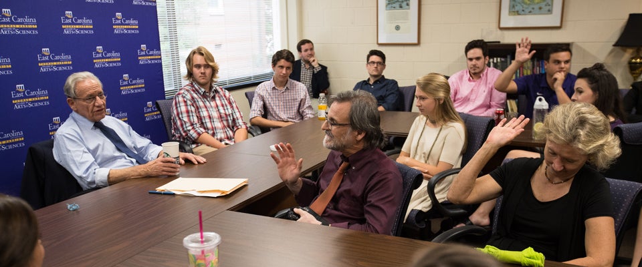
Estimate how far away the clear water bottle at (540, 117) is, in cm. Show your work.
Opposite edges: (540, 94), (537, 140)
True span ≈ 34.7 cm
Span in pixels = √((540 − 537)² + (140 − 94)²) = 46 px
Focal length ≈ 510 px
Depth = focal length × true span / span in pixels = 510 × 34.7 / 46 = 384.7 cm
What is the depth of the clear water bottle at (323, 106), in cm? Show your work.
Opposite edges: (323, 93), (322, 120)
True span ≈ 24.4 cm
Span in pixels = √((323 − 322)² + (120 − 93)²) = 27 px
Depth = focal length × true span / span in pixels = 510 × 24.4 / 27 = 460.9 cm
